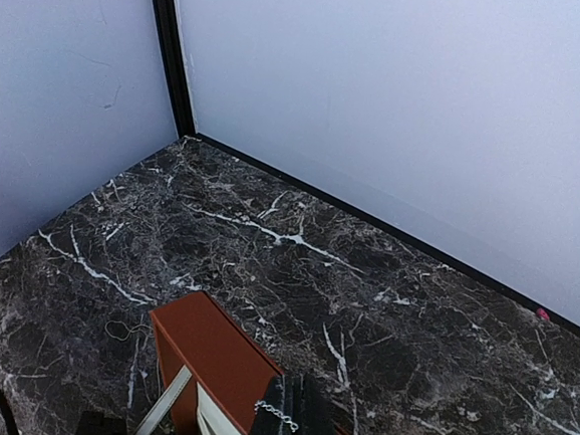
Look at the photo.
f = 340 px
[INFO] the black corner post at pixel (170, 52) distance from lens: 58 centimetres
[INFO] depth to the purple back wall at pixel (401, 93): 37 centimetres
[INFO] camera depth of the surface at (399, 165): 43 centimetres
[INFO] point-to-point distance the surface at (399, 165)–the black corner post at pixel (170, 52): 47 centimetres
